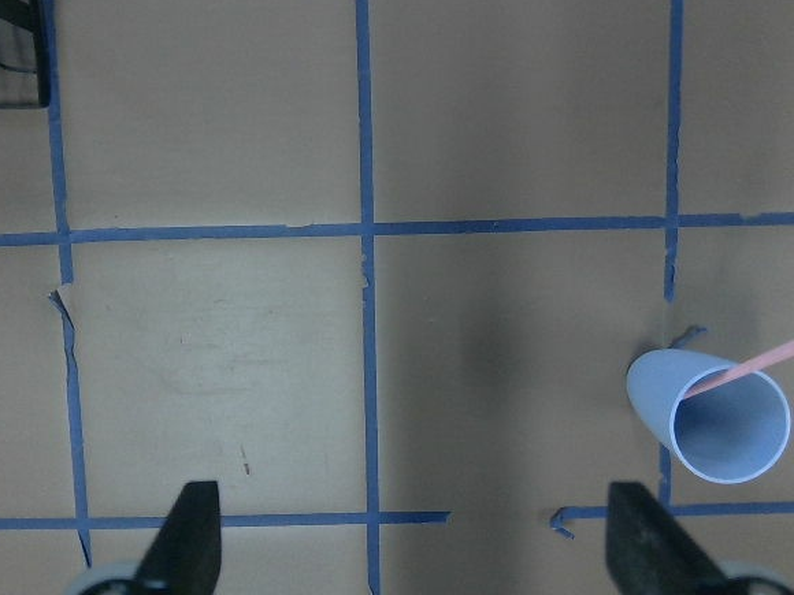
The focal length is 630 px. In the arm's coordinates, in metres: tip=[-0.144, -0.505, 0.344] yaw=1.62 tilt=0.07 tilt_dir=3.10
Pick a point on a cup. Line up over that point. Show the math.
Cup: pixel (728, 431)
Where the gripper would land: (376, 319)
Error right in the image ≈ 0.251 m
Error up in the image ≈ -0.080 m
Image right, in the arm's axes = (cos(yaw), sin(yaw)) = (cos(1.62), sin(1.62)) = (-0.049, 0.999)
Image up, in the arm's axes = (-sin(yaw), cos(yaw)) = (-0.999, -0.049)
Move = error right × image right + error up × image up = 0.251 × (-0.049, 0.999) + (-0.080) × (-0.999, -0.049) = (0.068, 0.255) m
Target = tip + move = (-0.144, -0.505) + (0.068, 0.255) = (-0.076, -0.250) m
Length of the move = √(0.068² + 0.255²) = 0.264 m
Lined up before the move (within 0.02 m)? 0.264 ≥ 0.02, so no
